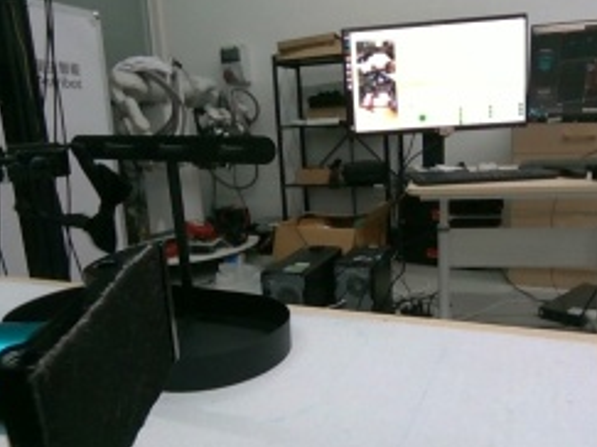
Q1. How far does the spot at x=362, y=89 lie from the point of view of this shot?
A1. About 1.83 meters from the camera.

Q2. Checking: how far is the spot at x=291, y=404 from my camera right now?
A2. Estimated at 0.38 meters.

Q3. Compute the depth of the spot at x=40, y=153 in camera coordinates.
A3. It's 0.47 meters away.

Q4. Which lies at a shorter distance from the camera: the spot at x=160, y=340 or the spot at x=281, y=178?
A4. That's the spot at x=160, y=340.

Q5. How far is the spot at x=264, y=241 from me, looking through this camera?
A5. That's 3.46 meters.

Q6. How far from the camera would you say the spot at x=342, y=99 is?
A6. Somewhere near 3.31 meters.

